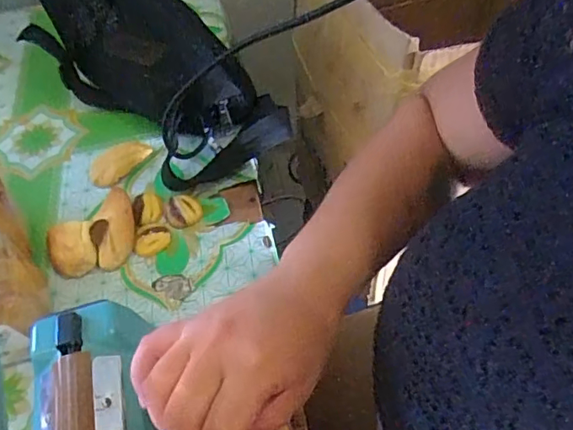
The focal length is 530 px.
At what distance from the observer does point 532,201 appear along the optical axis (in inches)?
8.87

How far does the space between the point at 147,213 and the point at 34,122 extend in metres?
0.211

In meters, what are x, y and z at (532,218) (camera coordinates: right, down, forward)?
(0.102, 0.002, 0.222)

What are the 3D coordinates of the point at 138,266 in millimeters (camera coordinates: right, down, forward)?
(-134, 46, 484)

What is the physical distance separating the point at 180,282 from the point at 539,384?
0.330 metres

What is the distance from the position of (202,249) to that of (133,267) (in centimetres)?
6.4

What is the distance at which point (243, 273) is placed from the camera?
1.531 ft

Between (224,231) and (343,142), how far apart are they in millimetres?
206

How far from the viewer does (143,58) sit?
0.606 meters

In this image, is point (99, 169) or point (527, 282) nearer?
point (527, 282)

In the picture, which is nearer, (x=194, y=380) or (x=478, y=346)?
(x=478, y=346)

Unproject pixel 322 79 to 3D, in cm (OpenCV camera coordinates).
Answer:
(4.3, -16.1, 63.5)

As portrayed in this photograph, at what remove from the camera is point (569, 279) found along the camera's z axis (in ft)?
0.657

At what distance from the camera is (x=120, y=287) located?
47.2 centimetres

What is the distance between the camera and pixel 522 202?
0.230m

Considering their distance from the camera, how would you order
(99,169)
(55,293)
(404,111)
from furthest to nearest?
(99,169), (55,293), (404,111)

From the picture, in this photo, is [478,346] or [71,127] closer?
[478,346]

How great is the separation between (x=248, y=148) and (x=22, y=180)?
24.4cm

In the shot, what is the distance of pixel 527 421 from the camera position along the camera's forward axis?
0.192m

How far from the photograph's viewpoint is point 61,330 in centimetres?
34.9

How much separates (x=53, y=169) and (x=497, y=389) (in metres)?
0.508

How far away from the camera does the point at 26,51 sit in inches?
26.60

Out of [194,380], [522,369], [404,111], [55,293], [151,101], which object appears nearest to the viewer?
[522,369]
